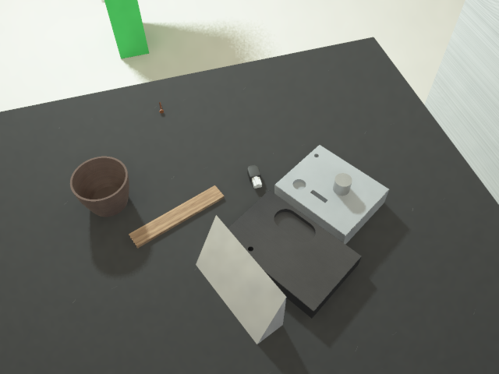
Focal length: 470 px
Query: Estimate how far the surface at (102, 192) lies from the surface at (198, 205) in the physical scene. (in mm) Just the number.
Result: 145
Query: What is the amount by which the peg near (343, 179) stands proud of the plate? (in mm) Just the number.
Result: 21
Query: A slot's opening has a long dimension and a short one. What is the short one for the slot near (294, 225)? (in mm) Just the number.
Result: 32
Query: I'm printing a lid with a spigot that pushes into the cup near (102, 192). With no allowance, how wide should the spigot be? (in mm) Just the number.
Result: 72
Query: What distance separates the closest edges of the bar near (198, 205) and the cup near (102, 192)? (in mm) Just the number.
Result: 40
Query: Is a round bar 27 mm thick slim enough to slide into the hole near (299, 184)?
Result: no
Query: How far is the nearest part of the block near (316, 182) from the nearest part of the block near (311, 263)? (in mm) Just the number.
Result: 5
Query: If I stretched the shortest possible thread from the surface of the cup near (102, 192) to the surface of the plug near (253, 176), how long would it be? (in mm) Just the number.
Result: 172
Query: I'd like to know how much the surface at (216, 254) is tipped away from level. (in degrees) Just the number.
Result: 65
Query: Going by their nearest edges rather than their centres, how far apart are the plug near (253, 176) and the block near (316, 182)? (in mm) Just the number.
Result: 25
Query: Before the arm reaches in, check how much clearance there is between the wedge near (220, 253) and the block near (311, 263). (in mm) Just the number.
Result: 6
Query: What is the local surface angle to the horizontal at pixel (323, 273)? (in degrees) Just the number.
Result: 0
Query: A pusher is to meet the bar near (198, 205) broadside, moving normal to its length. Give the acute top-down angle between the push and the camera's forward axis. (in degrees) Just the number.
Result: 36
